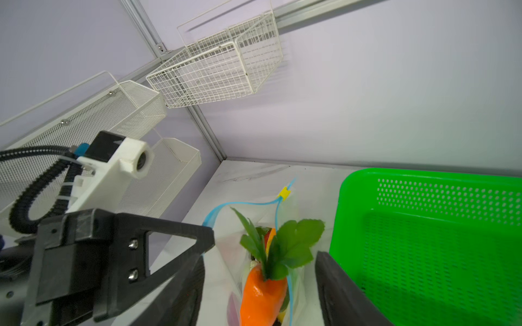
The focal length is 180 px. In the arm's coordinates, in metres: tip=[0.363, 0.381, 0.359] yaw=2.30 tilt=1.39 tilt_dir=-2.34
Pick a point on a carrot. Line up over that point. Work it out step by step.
Carrot: pixel (262, 293)
Where the gripper would land: below the picture
Gap right in the picture: about -0.025 m
Gap up in the picture: about 0.011 m
Picture right, in the arm's axes = (cos(yaw), sin(yaw)) = (cos(2.30), sin(2.30)) = (-0.666, 0.746)
Picture up, in the arm's axes = (-sin(yaw), cos(yaw)) = (-0.746, -0.666)
Move = gap right * picture right + gap up * picture up = -0.025 * (-0.666, 0.746) + 0.011 * (-0.746, -0.666) = (0.008, -0.026) m
Goal = tip + move = (0.363, 0.381) + (0.008, -0.026) = (0.371, 0.355) m
Length of the move = sqrt(0.008^2 + (-0.026)^2) = 0.027 m
Lined up to begin with (within 0.02 m)? 0.027 >= 0.02, so no
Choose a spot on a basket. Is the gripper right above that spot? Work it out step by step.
Basket: pixel (423, 240)
Where the gripper would land: below the picture
Gap right in the picture: about 0.212 m
Gap up in the picture: about 0.139 m
Picture right, in the arm's axes = (cos(yaw), sin(yaw)) = (cos(2.30), sin(2.30)) = (-0.666, 0.746)
Picture up, in the arm's axes = (-sin(yaw), cos(yaw)) = (-0.746, -0.666)
Move = gap right * picture right + gap up * picture up = 0.212 * (-0.666, 0.746) + 0.139 * (-0.746, -0.666) = (-0.245, 0.066) m
Goal = tip + move = (0.363, 0.381) + (-0.245, 0.066) = (0.118, 0.447) m
Length of the move = sqrt((-0.245)^2 + 0.066^2) = 0.254 m
Lined up (within 0.02 m)? 0.254 >= 0.02, so no
